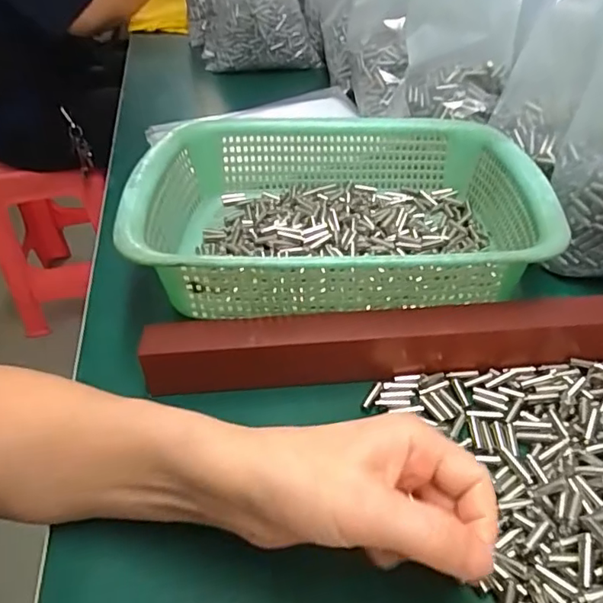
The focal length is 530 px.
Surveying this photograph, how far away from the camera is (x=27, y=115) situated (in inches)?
46.51

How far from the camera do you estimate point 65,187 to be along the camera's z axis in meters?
1.284

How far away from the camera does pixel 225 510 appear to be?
0.229 metres

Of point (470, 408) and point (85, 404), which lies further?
point (470, 408)

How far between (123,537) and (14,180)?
1.230 metres

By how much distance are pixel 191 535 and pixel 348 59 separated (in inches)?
25.39

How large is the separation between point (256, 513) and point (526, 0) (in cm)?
48.7

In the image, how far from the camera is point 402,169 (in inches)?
19.36

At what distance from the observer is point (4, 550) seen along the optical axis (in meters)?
1.091

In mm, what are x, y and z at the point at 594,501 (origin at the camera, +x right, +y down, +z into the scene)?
(145, 97, 261)

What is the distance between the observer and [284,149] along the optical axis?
0.487 metres

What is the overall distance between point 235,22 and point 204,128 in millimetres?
382

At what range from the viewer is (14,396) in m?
0.287

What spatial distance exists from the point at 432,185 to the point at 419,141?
46 mm

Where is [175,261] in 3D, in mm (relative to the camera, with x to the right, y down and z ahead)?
(-72, -25, 316)

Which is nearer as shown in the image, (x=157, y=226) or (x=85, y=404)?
(x=85, y=404)

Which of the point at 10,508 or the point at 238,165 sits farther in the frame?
the point at 238,165

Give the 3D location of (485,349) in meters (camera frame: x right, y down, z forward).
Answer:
(0.119, 0.029, 0.338)

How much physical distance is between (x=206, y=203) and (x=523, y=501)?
35.0 centimetres

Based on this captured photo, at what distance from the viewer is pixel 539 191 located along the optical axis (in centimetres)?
36.6

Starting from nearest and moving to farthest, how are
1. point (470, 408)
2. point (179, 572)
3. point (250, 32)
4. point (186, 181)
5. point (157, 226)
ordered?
1. point (179, 572)
2. point (470, 408)
3. point (157, 226)
4. point (186, 181)
5. point (250, 32)

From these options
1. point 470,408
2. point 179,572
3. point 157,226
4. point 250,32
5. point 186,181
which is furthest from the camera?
point 250,32

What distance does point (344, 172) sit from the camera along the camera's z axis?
495 mm
